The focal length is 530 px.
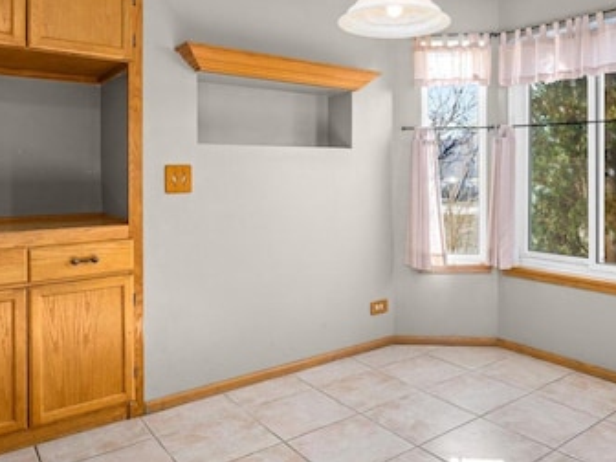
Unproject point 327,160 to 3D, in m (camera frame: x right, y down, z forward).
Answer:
(0.15, -0.48, 3.61)

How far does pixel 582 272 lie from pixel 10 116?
137 inches

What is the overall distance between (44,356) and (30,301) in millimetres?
275

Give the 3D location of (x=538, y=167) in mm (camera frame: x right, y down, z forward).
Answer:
(1632, -446, 3538)

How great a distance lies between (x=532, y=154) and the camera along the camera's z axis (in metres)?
3.56

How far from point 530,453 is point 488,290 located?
1553mm

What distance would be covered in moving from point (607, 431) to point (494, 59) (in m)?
2.48

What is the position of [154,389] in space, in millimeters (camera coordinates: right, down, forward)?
(-788, 835, 3156)

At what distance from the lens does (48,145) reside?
323 cm

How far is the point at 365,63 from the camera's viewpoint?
3708mm

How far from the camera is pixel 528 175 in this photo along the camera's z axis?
3.60 metres

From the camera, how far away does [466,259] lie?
3.90 metres

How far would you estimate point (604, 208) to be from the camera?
3.17 meters

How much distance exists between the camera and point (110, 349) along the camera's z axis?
300cm

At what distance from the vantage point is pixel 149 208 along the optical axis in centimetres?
305

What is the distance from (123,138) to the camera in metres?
3.02

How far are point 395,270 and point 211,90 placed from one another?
180 cm

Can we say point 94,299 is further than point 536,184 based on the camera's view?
No

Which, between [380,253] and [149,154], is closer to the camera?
[149,154]

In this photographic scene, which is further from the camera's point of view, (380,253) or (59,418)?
(380,253)

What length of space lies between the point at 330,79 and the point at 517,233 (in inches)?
67.6
